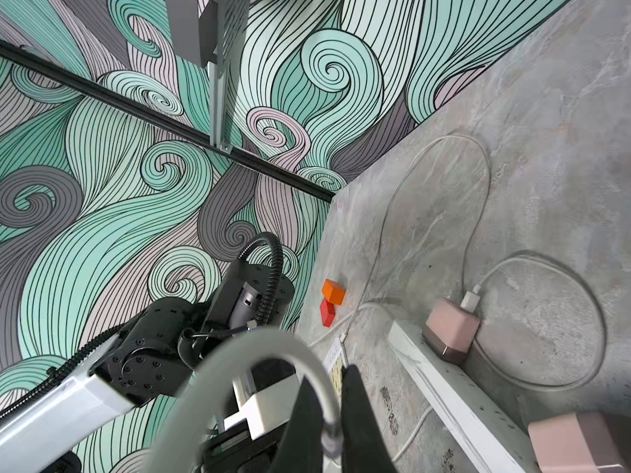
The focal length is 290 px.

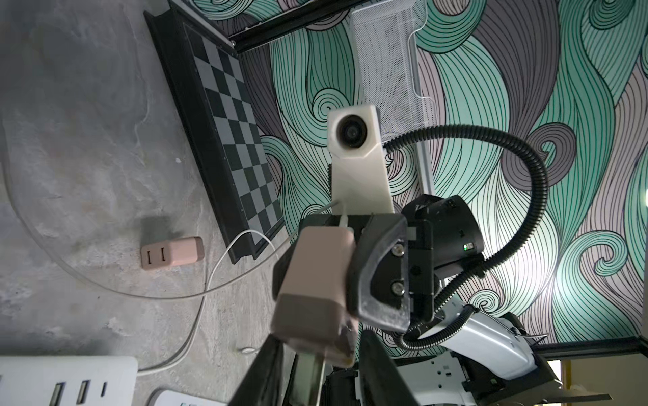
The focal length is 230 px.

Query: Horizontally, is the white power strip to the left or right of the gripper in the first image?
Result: right
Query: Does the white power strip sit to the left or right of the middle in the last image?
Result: left
